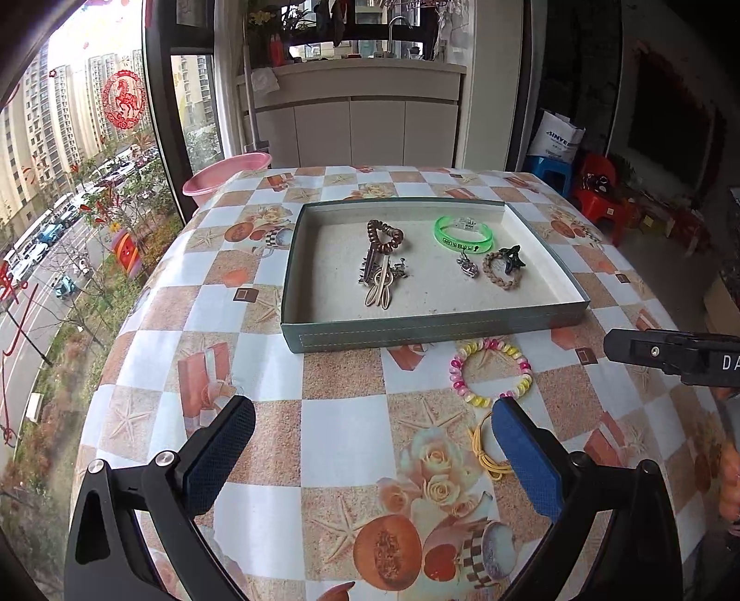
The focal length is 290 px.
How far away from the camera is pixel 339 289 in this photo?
27.9 centimetres

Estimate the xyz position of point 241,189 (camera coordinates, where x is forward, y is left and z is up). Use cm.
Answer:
(45.8, 24.7, 23.9)

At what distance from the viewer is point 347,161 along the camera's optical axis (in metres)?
1.42

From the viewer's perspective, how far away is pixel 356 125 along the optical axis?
1253 millimetres

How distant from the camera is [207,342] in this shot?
0.749ft

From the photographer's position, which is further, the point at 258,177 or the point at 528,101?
the point at 528,101

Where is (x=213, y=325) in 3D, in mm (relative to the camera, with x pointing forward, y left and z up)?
(242, 152, -9)

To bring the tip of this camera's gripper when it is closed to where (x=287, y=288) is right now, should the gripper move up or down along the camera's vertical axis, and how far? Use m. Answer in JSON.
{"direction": "up", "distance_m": 0.059}

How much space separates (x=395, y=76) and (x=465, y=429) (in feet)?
5.04

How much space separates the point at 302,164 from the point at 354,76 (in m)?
0.58

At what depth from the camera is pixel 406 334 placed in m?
0.22

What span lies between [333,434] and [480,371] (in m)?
0.12

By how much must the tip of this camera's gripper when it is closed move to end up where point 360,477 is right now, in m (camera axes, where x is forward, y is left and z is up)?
(0.034, 0.008, -0.070)

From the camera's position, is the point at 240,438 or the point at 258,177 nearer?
the point at 240,438

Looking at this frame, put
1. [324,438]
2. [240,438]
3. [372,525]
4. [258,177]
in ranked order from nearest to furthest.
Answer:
[240,438], [372,525], [324,438], [258,177]

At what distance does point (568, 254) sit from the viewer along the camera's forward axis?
34.0 cm

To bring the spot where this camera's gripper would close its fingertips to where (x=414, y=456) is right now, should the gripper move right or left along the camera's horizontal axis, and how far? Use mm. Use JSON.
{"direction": "right", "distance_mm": 28}

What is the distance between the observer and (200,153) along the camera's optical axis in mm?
1094

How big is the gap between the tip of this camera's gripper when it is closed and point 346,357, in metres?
0.10

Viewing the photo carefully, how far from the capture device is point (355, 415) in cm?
19.6

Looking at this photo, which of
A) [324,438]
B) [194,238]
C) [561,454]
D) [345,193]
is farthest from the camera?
[345,193]

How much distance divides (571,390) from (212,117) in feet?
5.88

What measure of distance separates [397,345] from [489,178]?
18.96 inches

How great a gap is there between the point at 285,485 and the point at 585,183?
2127 millimetres

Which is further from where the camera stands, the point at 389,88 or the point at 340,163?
the point at 340,163

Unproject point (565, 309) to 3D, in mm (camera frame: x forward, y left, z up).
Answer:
(226, -182, 6)

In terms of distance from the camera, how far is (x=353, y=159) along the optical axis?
1.41 m
